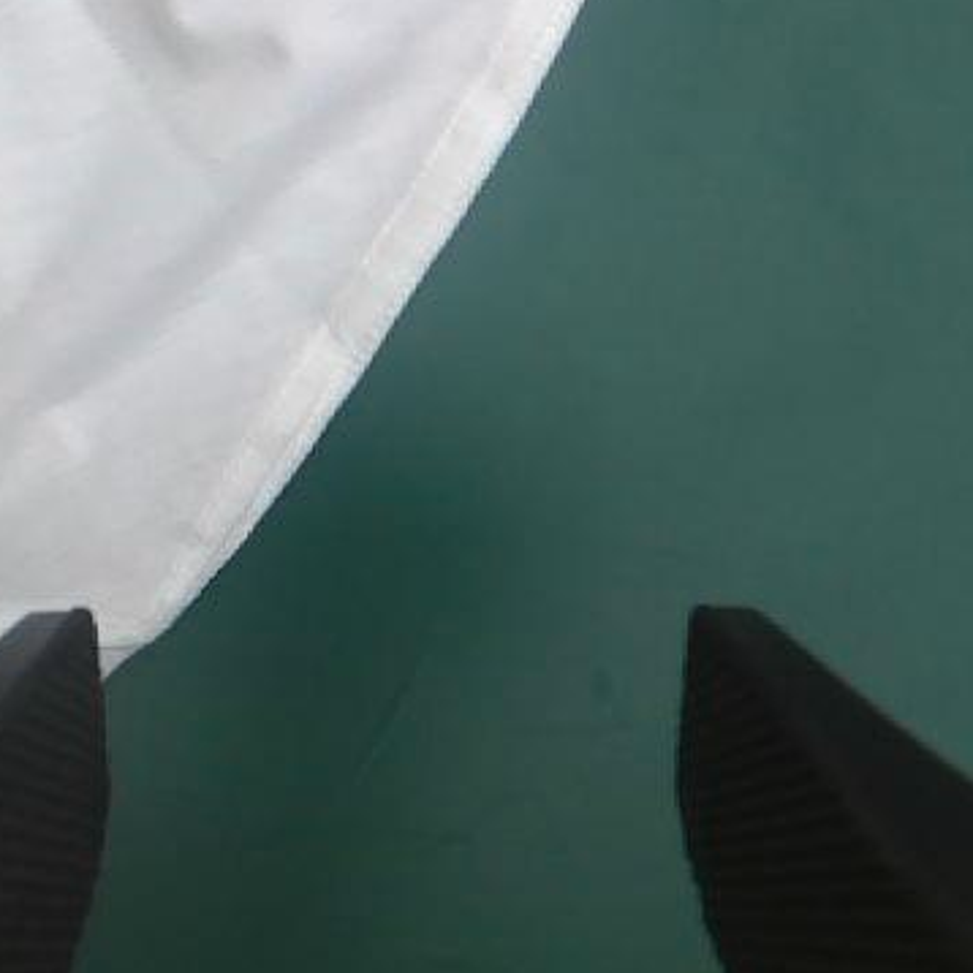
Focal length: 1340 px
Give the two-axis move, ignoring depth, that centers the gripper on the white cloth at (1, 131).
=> 6.5 cm to the left, 2.7 cm up
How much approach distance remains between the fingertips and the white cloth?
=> 12.5 cm
